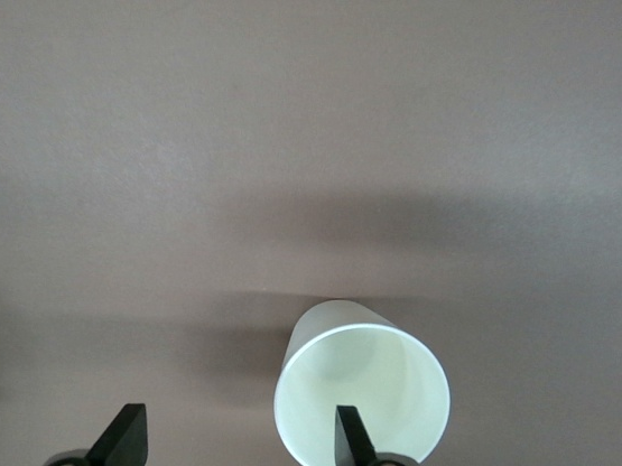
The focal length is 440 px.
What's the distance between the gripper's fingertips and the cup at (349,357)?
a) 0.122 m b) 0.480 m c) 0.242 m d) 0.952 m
a
